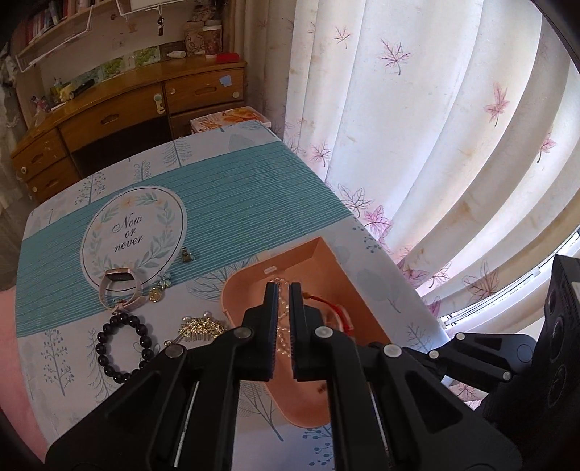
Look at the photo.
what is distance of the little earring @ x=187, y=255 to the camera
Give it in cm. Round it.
27 cm
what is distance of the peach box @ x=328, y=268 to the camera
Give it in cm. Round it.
26 cm
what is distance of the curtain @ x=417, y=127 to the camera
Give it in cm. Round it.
30 cm
